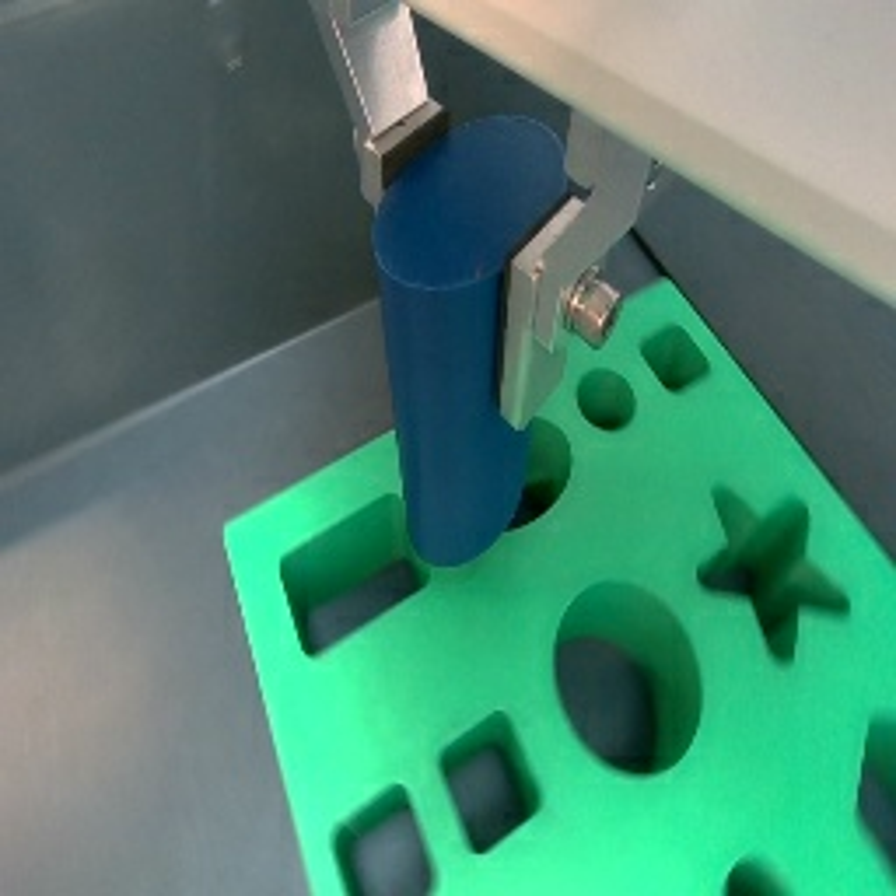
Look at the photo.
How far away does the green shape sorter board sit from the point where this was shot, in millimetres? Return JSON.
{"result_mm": 188}
